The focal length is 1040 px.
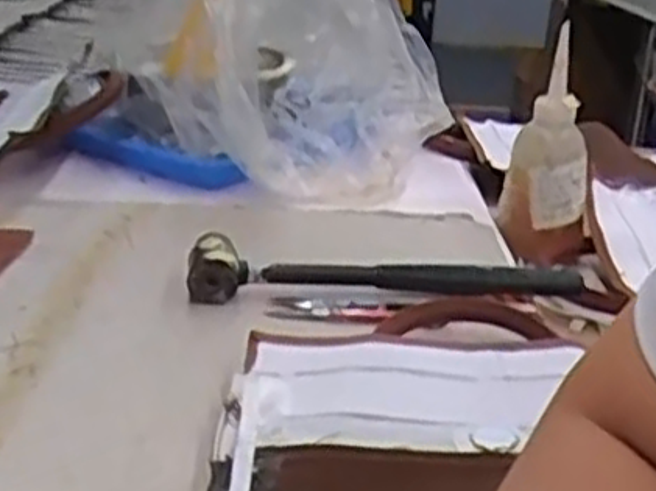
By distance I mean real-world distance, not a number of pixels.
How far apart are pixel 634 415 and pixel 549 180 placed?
442 mm

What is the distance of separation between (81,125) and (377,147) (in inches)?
9.84

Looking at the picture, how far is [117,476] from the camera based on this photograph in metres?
0.451

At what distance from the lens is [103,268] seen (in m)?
0.648

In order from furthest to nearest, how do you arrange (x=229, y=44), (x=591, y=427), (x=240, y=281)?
(x=229, y=44) → (x=240, y=281) → (x=591, y=427)

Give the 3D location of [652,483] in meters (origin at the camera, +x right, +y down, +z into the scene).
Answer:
(0.095, 0.070, 0.306)

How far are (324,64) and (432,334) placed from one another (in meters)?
0.538

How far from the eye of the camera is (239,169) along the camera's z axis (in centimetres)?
81.3

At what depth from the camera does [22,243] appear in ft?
2.275

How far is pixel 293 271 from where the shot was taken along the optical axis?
638 mm

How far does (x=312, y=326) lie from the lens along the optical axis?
1.974 ft

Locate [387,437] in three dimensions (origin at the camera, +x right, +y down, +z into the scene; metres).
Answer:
(0.027, 0.086, 0.468)

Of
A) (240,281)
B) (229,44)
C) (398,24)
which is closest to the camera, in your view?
(240,281)

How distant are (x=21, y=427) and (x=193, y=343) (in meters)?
0.127

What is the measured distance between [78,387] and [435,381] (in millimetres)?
177

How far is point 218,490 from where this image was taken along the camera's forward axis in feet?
1.404

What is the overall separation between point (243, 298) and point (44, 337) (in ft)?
0.386

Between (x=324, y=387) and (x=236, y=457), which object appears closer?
(x=236, y=457)

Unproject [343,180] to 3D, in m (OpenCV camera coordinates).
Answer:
(0.013, -0.053, 0.834)

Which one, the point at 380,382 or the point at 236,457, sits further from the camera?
the point at 380,382

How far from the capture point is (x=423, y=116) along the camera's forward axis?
1005mm

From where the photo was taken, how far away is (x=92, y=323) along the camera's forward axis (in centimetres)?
60.5

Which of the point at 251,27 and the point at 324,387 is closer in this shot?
the point at 324,387
